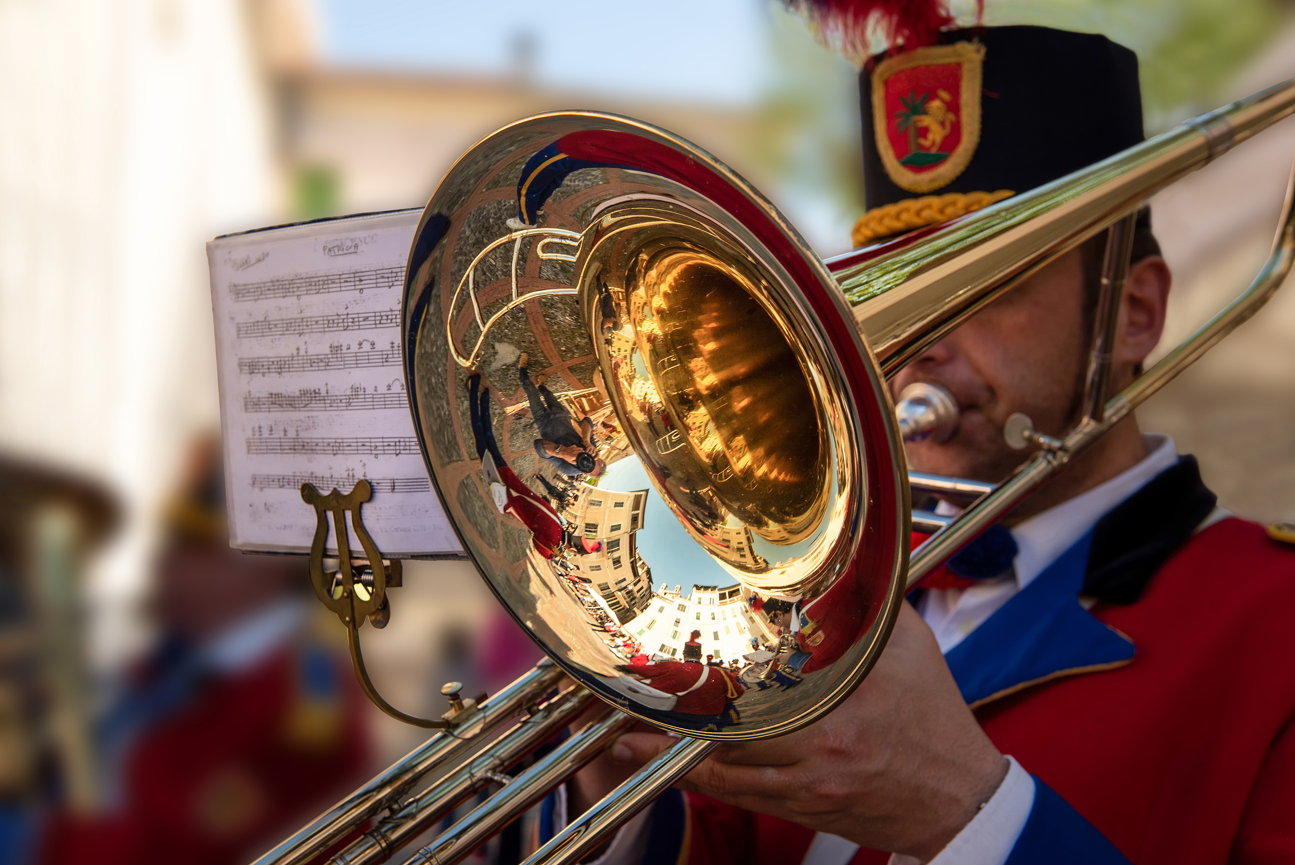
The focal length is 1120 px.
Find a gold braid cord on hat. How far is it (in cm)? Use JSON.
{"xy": [921, 212], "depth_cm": 61.1}
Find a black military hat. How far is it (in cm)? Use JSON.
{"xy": [987, 119], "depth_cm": 60.7}
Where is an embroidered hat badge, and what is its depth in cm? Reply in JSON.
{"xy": [927, 113], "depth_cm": 61.4}
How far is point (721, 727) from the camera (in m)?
0.44
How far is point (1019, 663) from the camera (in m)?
0.56
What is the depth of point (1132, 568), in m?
0.58
